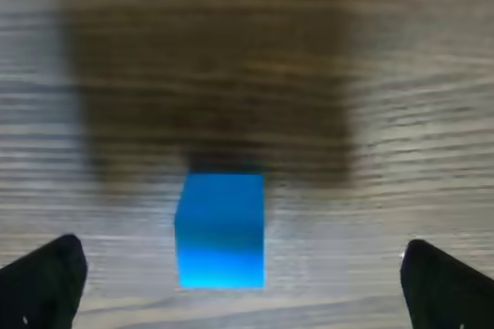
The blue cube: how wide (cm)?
2.5cm
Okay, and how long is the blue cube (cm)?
3.6cm
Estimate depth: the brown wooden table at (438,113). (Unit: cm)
11.0cm
